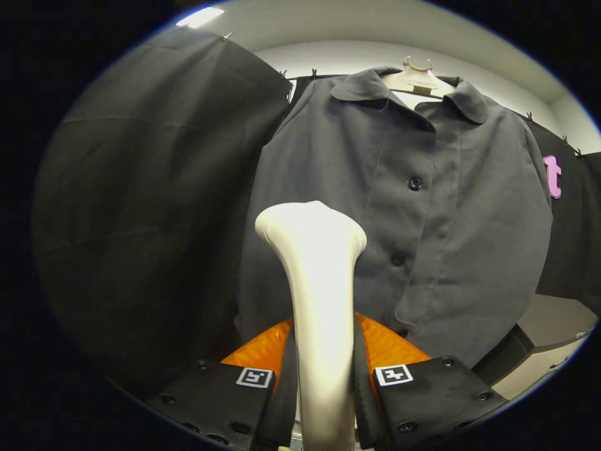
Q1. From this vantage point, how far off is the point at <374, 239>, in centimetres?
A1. It's roughly 22.3 centimetres from the lens.

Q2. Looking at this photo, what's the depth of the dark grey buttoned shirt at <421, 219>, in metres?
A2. The dark grey buttoned shirt at <421, 219> sits about 0.198 metres away.

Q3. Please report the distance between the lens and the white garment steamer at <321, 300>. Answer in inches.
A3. That's 4.3 inches.

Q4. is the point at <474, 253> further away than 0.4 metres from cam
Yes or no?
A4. No.

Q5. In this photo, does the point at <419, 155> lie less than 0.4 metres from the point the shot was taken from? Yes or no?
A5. Yes.

